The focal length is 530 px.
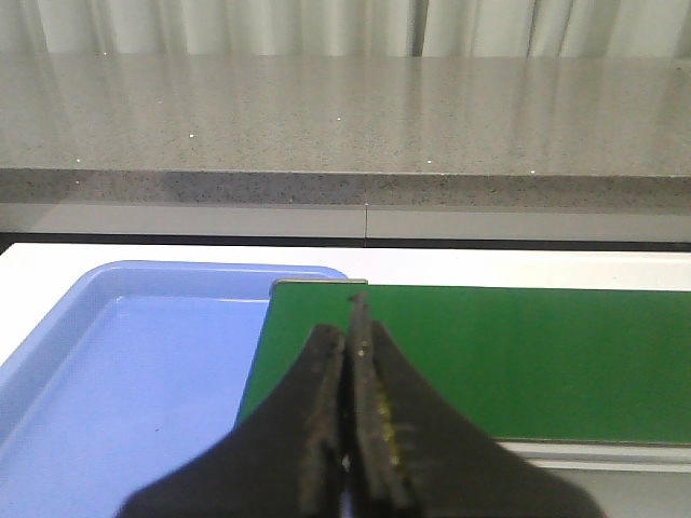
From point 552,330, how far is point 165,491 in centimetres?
36.5

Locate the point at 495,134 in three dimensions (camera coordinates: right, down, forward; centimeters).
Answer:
(18.8, -12.7, 67.0)

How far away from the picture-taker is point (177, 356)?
45.1cm

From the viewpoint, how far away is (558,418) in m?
0.313

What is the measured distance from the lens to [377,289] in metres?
0.427

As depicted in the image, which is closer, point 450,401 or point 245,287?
point 450,401

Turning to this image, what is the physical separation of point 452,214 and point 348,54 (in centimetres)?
62.3

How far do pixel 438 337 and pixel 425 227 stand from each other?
24.1cm

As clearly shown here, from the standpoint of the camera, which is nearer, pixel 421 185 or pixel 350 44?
pixel 421 185

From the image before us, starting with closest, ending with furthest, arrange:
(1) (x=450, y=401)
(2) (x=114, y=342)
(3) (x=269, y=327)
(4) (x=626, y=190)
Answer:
(1) (x=450, y=401) → (3) (x=269, y=327) → (2) (x=114, y=342) → (4) (x=626, y=190)

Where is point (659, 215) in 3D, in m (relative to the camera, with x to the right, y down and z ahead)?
(0.337, -0.021, 0.575)

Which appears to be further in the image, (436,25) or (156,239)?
(436,25)

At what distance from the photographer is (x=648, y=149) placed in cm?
60.2

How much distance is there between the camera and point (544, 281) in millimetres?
547

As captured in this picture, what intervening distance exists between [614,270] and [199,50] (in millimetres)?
898

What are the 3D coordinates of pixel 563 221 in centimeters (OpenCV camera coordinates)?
(23.8, -1.5, 58.6)

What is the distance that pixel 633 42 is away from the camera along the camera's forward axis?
107.4 centimetres

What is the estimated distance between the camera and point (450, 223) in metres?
0.597

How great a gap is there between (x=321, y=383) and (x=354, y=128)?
0.631 meters

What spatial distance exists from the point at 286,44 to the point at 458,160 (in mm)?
638

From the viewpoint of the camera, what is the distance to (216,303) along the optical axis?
0.514 m

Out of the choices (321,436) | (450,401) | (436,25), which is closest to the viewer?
(321,436)

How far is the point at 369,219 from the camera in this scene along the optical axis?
0.601 metres
